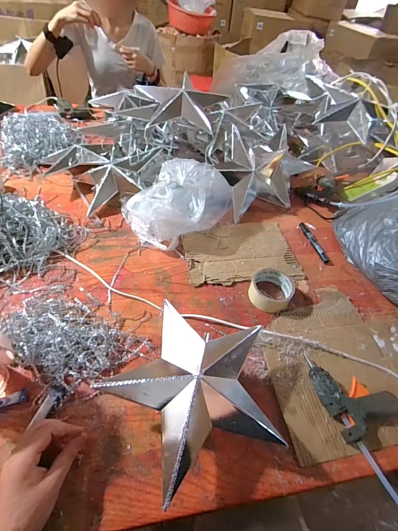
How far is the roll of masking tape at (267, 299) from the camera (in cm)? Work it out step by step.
Opposite edges: (248, 290), (295, 290)
Actual span: about 9.6 cm
Span in pixels = 295 - 248 = 47 px
Focal length: about 280 px
Distance from the camera = focal length * actual span / span in pixels = 280 * 9.6 / 47 = 57.2 cm
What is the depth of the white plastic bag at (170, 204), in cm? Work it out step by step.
Opposite edges: (142, 244), (216, 169)
Actual span: about 25.0 cm
Span in pixels = sqrt((216 - 142)^2 + (244 - 169)^2) = 105 px
Distance from the camera = focal length * actual span / span in pixels = 280 * 25.0 / 105 = 66.7 cm
